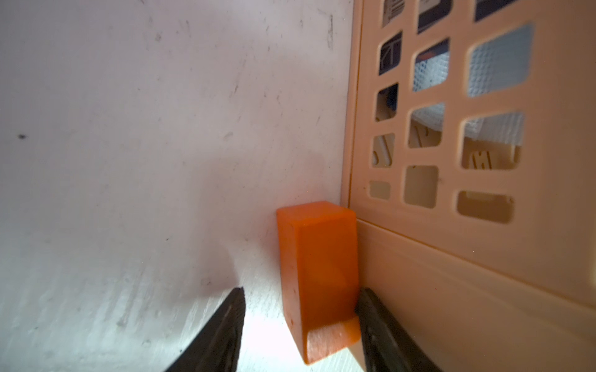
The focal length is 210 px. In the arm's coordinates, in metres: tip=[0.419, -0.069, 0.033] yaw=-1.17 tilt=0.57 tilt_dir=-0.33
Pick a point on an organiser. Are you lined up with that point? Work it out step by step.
Organiser: at (451, 273)
Spot straight below the gripper: (298, 300)
Offset right in the image ≈ 0.030 m
Offset up in the image ≈ 0.025 m
Image right, in the arm's axes = (cos(yaw), sin(yaw)) = (cos(-1.17), sin(-1.17)) = (0.390, -0.921)
Image up, in the arm's axes = (-sin(yaw), cos(yaw)) = (0.921, 0.390)
Move = offset right · image right + offset up · image up = 0.030 · (0.390, -0.921) + 0.025 · (0.921, 0.390) = (0.035, -0.018) m
Target = tip + move = (0.419, -0.069) + (0.035, -0.018) = (0.454, -0.087) m
Length of the move = √(0.035² + (-0.018)²) = 0.039 m
Lined up (within 0.02 m)? 0.039 ≥ 0.02, so no
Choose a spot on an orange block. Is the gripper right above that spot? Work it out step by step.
Orange block: at (320, 257)
Spot straight below the gripper: (298, 300)
Offset right in the image ≈ 0.005 m
Offset up in the image ≈ 0.021 m
Image right, in the arm's axes = (cos(yaw), sin(yaw)) = (cos(-1.17), sin(-1.17)) = (0.390, -0.921)
Image up, in the arm's axes = (-sin(yaw), cos(yaw)) = (0.921, 0.390)
Move = offset right · image right + offset up · image up = 0.005 · (0.390, -0.921) + 0.021 · (0.921, 0.390) = (0.021, 0.004) m
Target = tip + move = (0.419, -0.069) + (0.021, 0.004) = (0.440, -0.065) m
Length of the move = √(0.021² + 0.004²) = 0.021 m
Lined up (within 0.02 m)? 0.021 ≥ 0.02, so no
